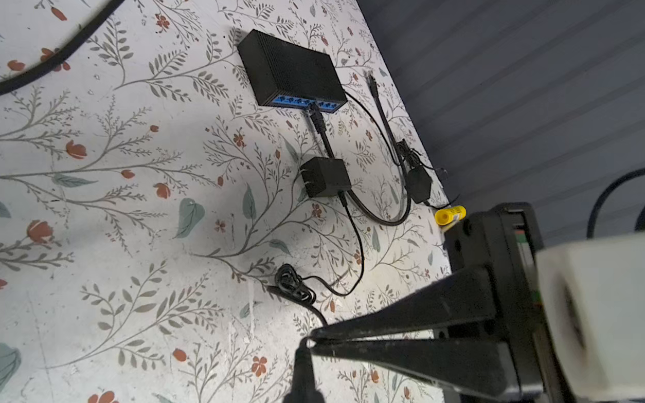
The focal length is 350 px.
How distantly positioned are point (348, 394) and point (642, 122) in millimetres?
602

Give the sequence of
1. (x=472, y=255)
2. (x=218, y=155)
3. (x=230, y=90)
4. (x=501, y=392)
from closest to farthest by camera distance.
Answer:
1. (x=501, y=392)
2. (x=472, y=255)
3. (x=218, y=155)
4. (x=230, y=90)

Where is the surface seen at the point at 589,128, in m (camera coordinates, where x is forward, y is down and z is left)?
(0.604, -0.111, -0.436)

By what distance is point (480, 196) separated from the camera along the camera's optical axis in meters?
0.711

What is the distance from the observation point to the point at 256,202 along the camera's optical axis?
1.003ft

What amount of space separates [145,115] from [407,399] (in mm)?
359

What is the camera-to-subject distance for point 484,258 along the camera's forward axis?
0.508ft

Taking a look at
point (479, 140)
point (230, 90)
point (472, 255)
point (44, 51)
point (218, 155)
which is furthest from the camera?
point (479, 140)

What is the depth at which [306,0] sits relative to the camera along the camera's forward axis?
1.770 ft

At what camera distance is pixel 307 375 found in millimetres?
111

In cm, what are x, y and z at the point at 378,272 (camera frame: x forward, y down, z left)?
(41.6, 8.0, -6.6)

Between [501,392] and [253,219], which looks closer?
[501,392]

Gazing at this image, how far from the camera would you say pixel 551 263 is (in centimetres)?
9.6

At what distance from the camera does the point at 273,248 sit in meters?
0.302

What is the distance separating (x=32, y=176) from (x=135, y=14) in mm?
163

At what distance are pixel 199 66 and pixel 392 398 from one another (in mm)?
357

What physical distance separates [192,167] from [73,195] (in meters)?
0.087

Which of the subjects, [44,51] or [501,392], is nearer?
[501,392]

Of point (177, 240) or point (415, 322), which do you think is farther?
point (177, 240)

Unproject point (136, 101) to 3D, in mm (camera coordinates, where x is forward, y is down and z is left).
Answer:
(251, -69, 138)

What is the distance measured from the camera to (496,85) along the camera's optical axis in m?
0.660

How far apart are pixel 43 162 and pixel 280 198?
0.613 ft

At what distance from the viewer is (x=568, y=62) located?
601 millimetres
